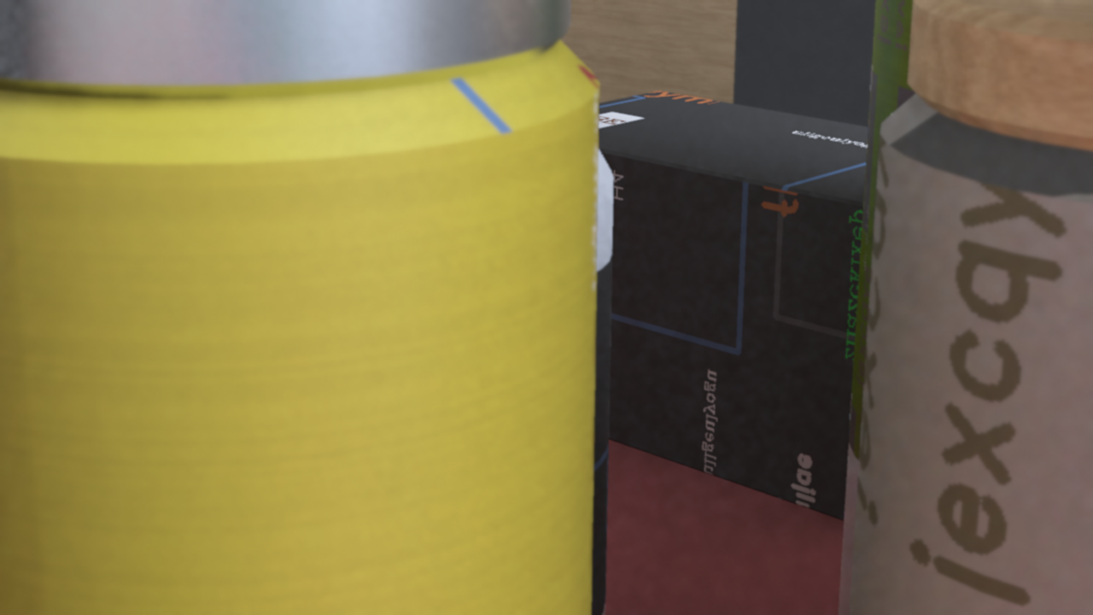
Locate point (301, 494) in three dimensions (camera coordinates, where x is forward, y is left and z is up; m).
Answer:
(0.184, 0.025, -0.019)

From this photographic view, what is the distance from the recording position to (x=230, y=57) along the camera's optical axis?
17.3 cm

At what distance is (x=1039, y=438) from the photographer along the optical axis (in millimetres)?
219

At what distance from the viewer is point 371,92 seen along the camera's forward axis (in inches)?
7.10

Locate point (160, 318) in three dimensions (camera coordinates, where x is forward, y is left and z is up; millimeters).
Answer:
(177, 38, -1)

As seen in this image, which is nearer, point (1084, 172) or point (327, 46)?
point (327, 46)

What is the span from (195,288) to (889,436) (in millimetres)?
106

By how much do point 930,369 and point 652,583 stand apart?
0.158m

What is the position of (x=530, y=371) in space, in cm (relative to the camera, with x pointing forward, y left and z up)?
(19.8, 0.2, -0.7)

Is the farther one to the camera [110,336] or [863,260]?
[863,260]

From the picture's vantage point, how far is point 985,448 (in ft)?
0.738

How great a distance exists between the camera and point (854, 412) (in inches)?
13.46

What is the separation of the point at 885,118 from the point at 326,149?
165 millimetres

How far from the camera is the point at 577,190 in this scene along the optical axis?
202 millimetres

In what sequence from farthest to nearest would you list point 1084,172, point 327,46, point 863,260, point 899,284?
1. point 863,260
2. point 899,284
3. point 1084,172
4. point 327,46

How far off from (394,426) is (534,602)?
3.4 cm

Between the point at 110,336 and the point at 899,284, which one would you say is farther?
the point at 899,284

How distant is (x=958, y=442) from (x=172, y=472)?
0.334 ft

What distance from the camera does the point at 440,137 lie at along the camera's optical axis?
18.1 centimetres

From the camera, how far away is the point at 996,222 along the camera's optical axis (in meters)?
0.217

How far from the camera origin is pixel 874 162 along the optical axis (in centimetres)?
32.3

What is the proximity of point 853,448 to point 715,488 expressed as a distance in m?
0.088

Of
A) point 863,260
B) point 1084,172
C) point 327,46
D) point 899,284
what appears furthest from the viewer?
point 863,260
